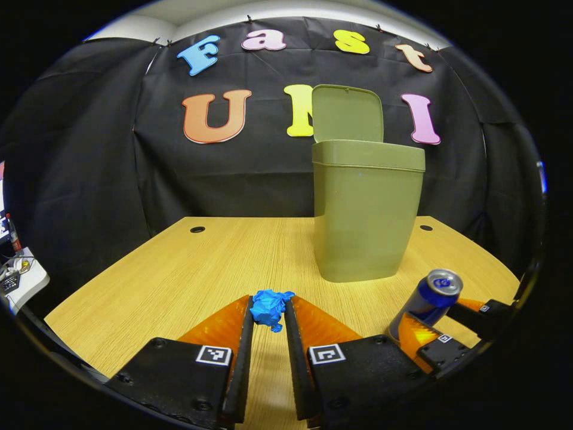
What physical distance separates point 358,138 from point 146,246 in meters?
0.67

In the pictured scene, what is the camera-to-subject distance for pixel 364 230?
0.30 m

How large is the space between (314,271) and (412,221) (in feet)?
0.74

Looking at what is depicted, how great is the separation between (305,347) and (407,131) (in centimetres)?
89.5

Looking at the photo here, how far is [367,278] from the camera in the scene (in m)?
0.33

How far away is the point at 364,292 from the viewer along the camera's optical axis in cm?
29.9

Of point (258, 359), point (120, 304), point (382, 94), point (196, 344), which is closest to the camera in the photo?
point (196, 344)

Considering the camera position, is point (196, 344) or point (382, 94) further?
point (382, 94)

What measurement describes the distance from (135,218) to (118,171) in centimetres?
25.3

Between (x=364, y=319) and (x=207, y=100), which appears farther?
(x=207, y=100)

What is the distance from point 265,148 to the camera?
698mm

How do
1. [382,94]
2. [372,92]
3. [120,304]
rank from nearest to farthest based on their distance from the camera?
[120,304] → [372,92] → [382,94]

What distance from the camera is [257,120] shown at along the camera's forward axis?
670 mm

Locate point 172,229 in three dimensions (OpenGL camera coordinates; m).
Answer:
(-0.413, -0.056, -0.602)

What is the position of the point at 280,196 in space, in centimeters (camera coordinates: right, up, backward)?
(-2.4, 8.2, -74.9)

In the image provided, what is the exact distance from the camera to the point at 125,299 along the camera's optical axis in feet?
0.75

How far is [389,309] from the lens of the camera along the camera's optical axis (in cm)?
24.9

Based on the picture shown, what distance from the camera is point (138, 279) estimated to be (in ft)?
0.97

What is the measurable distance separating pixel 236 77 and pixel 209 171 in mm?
503

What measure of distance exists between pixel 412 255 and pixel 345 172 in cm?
33.2

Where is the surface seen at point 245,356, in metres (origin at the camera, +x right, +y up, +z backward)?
(-0.017, -0.074, -0.063)

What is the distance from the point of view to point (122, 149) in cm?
52.9
